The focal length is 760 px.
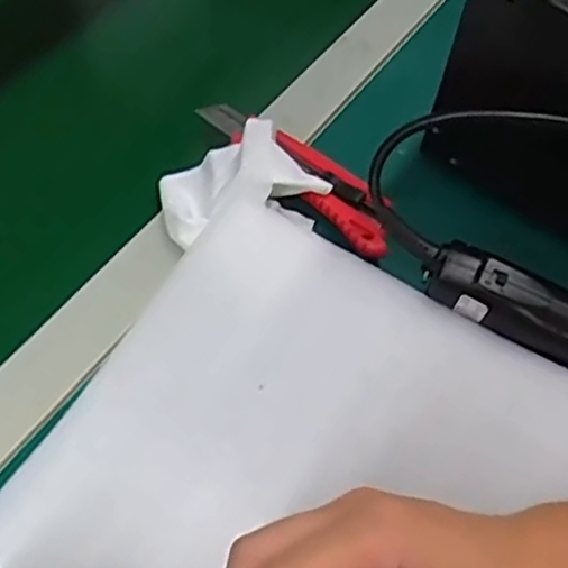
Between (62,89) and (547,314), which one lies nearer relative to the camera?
(547,314)

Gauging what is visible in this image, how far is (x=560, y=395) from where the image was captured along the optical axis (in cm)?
39.9

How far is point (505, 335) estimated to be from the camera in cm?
41.3

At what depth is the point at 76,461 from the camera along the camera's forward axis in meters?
0.375

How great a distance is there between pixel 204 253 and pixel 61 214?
1.163m

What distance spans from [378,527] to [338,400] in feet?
0.449

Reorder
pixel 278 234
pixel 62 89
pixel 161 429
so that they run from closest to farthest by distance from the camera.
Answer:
pixel 161 429, pixel 278 234, pixel 62 89

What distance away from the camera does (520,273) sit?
40.6 cm

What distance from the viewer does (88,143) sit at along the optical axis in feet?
5.144

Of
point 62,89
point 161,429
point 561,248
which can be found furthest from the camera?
point 62,89

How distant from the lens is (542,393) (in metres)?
0.399

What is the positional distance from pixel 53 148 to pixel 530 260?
1.208m

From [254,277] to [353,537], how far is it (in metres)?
0.192

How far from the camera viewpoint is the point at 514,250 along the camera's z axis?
0.508m

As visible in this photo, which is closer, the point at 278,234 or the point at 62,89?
the point at 278,234

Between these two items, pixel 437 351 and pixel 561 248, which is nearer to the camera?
pixel 437 351

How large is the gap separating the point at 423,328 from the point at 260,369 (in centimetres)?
9.1

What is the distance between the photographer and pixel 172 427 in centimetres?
38.5

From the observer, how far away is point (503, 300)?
405mm

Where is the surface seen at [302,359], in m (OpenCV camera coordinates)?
(0.010, 0.040, 0.400)

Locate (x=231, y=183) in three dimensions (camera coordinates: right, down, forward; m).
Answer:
(-0.031, -0.060, 0.459)

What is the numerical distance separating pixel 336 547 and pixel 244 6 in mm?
1618

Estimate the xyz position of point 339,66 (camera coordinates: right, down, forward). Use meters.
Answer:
(0.046, -0.177, 0.622)
